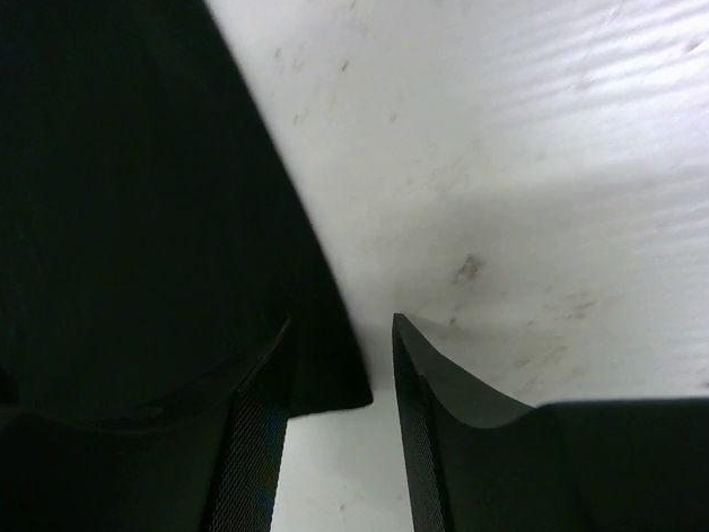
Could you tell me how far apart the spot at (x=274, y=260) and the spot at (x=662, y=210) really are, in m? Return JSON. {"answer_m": 0.120}
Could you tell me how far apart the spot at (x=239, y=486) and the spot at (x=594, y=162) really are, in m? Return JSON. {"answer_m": 0.111}
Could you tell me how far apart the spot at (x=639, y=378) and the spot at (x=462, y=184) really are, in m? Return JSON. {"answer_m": 0.072}
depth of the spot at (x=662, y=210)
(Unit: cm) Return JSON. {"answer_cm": 10.9}
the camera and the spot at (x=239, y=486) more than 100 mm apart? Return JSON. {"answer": false}
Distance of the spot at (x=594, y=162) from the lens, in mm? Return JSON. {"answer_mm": 113}
